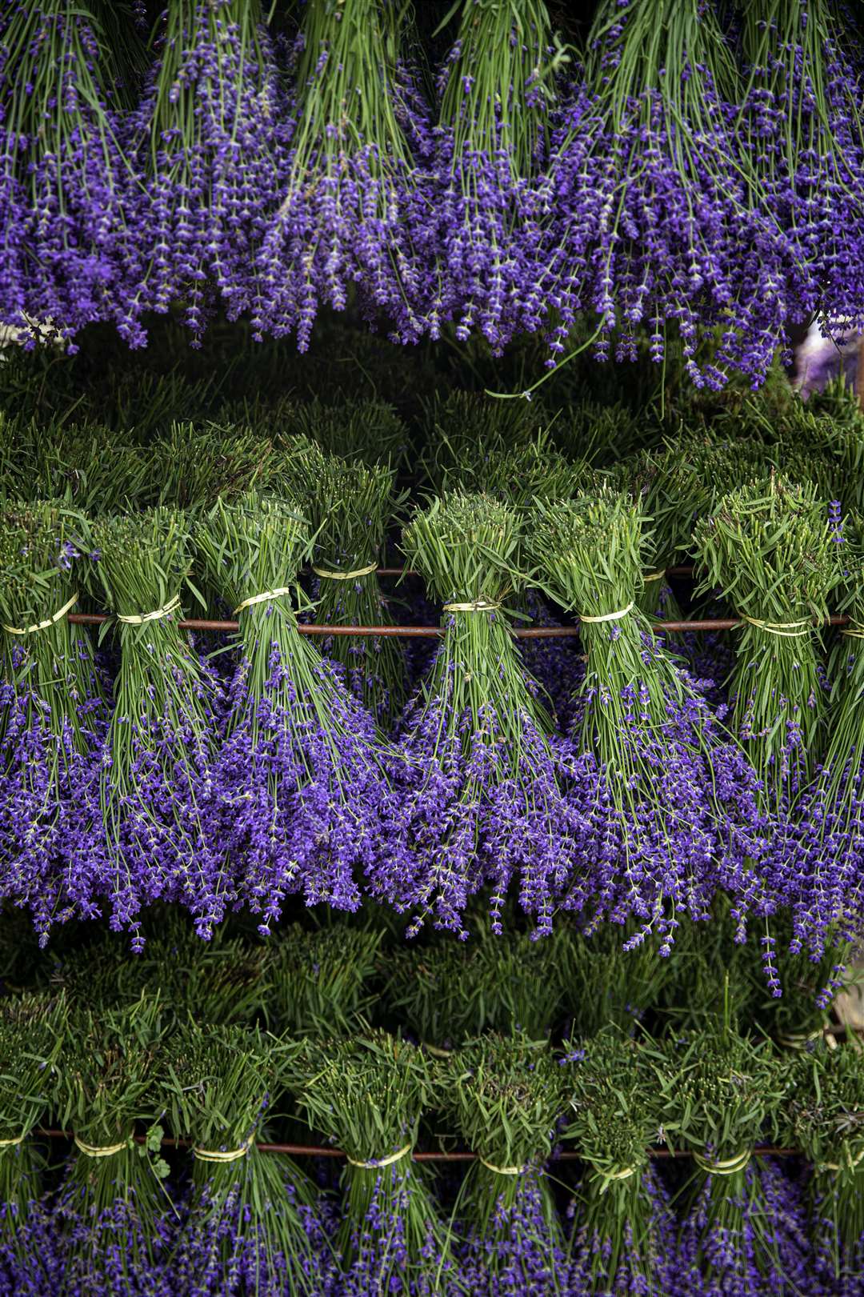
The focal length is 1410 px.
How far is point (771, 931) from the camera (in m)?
1.421
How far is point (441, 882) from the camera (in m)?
1.165
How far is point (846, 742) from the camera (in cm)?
120.5
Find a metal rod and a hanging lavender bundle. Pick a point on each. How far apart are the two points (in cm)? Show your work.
Metal rod: pixel (425, 632), depth: about 120.5 cm
Hanging lavender bundle: pixel (640, 739), depth: about 118.3 cm
Offset across the image: about 20.2 cm
Depth offset = 120.5 - 118.3 = 2.2 cm
Straight-line distance = sqrt(offset across the image^2 + depth offset^2) = sqrt(20.2^2 + 2.2^2) = 20.3 cm
